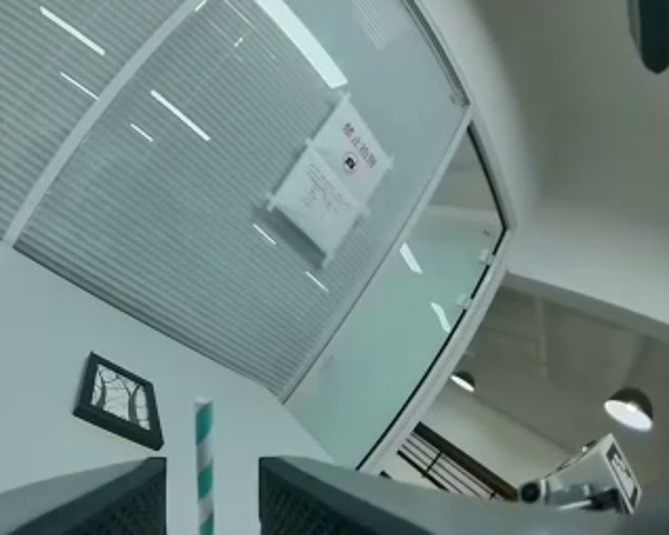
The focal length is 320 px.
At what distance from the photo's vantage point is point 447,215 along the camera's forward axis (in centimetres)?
174.0

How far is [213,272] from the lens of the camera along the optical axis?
0.895m

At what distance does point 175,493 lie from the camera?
0.814 ft

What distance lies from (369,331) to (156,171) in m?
1.147

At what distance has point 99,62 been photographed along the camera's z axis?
579 mm

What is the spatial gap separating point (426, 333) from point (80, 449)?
1.836 meters

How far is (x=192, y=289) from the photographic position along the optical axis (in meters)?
0.858

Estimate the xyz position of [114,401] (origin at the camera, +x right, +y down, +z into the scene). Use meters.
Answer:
(-0.258, 0.163, 0.299)

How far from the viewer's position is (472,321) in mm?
2054

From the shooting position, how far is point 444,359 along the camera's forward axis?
1949mm

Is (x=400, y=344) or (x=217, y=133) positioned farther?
(x=400, y=344)

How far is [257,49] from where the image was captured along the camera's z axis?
0.854 meters

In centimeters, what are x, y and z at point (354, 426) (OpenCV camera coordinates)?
(14.7, 85.1, 165.8)

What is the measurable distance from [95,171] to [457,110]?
1.577 m

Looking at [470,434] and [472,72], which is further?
[470,434]

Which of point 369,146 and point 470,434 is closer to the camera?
point 369,146

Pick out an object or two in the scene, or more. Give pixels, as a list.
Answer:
- teal-and-white striped straw (200, 449)

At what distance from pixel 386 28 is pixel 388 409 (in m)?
1.844
